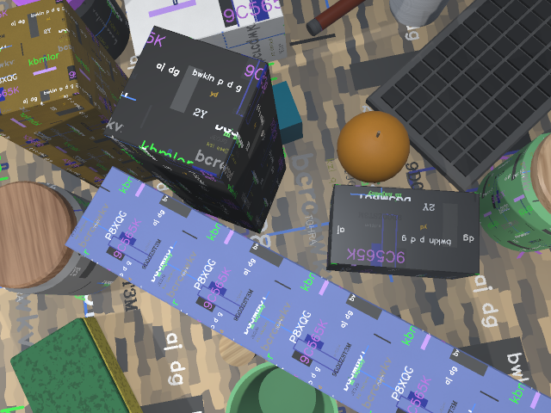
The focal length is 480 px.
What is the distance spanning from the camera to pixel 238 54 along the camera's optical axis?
0.27 meters

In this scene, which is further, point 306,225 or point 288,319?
point 306,225

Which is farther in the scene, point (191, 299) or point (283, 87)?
point (283, 87)

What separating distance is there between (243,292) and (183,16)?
28.3 cm

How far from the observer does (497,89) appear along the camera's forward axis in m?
0.46

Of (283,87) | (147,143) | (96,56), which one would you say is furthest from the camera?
(283,87)

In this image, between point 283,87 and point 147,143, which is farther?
point 283,87

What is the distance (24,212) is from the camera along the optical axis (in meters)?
0.36

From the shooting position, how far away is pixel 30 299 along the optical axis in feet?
1.54

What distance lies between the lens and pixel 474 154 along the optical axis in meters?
0.45

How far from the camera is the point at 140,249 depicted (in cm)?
28.0

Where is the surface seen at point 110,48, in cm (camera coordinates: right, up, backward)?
(-16.8, 16.1, -49.2)

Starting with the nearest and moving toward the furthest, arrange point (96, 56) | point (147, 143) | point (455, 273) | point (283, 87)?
1. point (147, 143)
2. point (96, 56)
3. point (455, 273)
4. point (283, 87)

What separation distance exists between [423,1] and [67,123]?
33.2 cm

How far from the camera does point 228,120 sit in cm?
26.3

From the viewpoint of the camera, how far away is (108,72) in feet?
1.21

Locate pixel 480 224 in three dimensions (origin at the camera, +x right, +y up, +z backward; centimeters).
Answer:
(19.1, -1.6, -44.8)

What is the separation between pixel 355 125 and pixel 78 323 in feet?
0.99

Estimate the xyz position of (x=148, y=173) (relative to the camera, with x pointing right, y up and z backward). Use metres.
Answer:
(-0.122, 0.032, -0.463)

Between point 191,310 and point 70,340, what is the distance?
0.708 ft

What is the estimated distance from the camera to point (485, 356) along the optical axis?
16.99 inches

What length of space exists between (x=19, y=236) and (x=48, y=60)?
13.8 cm

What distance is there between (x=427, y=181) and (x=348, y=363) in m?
0.26
